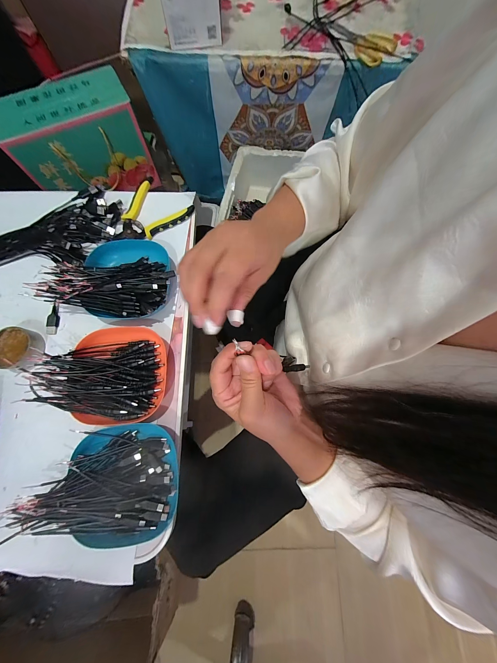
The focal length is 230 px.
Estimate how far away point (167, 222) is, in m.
0.429
